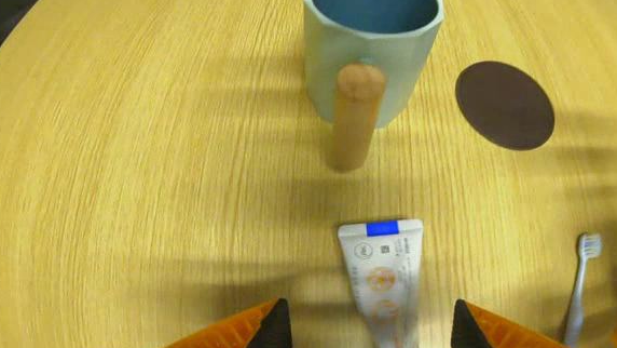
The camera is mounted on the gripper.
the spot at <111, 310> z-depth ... 17.7 centimeters.
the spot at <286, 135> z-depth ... 22.1 centimeters.
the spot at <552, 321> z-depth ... 16.3 centimeters.
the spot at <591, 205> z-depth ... 19.2 centimeters.
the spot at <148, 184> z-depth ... 21.0 centimeters.
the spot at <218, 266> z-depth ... 18.9 centimeters.
